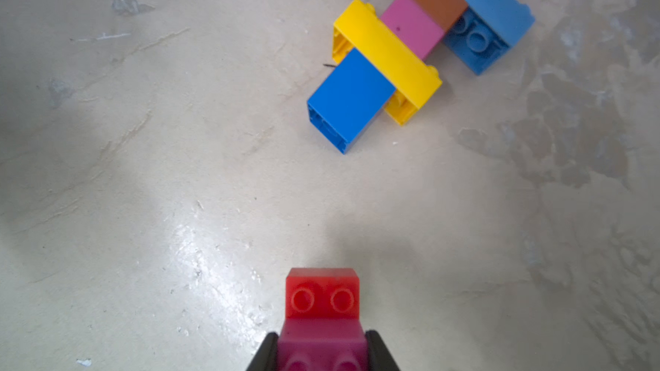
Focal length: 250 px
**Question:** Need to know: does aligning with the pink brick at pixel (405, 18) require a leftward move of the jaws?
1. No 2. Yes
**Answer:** 1.

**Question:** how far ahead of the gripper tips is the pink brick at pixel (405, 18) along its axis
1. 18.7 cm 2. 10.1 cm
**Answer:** 2.

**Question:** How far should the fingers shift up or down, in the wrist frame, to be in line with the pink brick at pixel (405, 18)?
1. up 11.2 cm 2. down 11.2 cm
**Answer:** 1.

